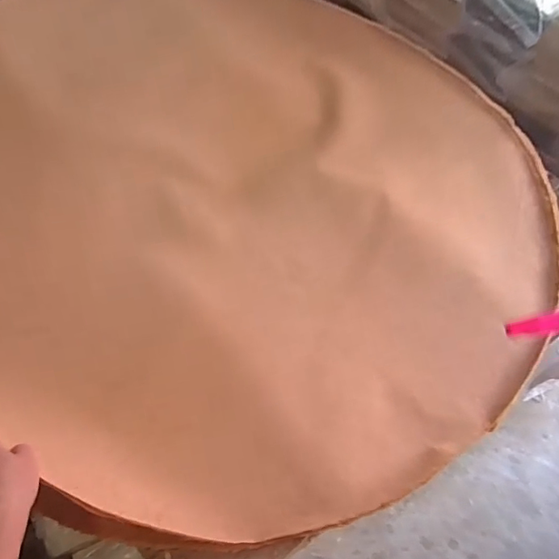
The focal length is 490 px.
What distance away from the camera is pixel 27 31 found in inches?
27.99

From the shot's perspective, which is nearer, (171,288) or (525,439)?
(171,288)

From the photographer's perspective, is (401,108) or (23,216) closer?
(23,216)

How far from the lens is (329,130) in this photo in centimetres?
76.5

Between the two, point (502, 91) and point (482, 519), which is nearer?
point (502, 91)

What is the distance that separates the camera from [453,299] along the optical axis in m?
0.622

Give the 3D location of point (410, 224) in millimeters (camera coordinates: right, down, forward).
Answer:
(161, -57, 675)

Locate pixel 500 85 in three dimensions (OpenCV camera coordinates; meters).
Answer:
(0.409, -0.344, 1.091)

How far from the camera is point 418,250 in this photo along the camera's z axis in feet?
2.143

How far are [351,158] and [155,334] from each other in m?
0.367

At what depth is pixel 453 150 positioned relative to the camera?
29.82 inches

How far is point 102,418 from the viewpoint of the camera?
0.489 meters

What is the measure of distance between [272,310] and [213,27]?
486mm

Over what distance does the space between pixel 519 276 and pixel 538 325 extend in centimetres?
30.5

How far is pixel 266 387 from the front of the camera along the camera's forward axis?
0.522 meters

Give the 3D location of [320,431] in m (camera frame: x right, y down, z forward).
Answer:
(0.041, 0.164, 0.497)

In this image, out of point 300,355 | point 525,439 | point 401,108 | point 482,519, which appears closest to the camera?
point 300,355

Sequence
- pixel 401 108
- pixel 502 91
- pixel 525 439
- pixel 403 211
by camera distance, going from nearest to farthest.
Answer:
pixel 403 211, pixel 401 108, pixel 502 91, pixel 525 439

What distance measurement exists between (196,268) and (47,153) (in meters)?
0.250

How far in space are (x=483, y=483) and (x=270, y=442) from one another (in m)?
1.145

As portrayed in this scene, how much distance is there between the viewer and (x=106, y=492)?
1.386 feet

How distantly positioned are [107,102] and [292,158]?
0.264 metres

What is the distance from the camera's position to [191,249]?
25.03 inches
